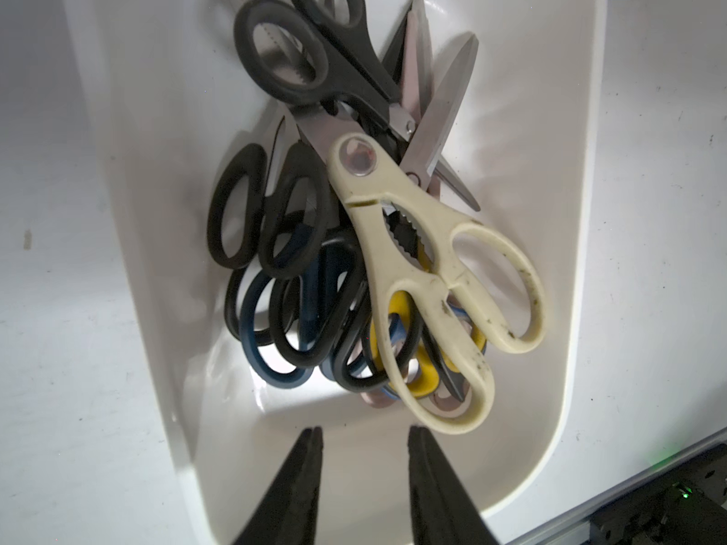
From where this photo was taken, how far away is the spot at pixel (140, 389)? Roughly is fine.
The spot at pixel (140, 389) appears at a camera distance of 0.15 meters.
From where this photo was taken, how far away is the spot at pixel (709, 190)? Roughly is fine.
The spot at pixel (709, 190) appears at a camera distance of 0.25 meters.
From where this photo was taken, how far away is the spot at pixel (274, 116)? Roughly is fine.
The spot at pixel (274, 116) appears at a camera distance of 0.14 meters.
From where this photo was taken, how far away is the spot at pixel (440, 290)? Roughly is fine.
The spot at pixel (440, 290) appears at a camera distance of 0.11 meters.
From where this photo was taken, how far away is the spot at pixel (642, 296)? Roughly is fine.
The spot at pixel (642, 296) appears at a camera distance of 0.25 meters.
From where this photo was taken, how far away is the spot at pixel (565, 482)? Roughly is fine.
The spot at pixel (565, 482) appears at a camera distance of 0.27 meters.
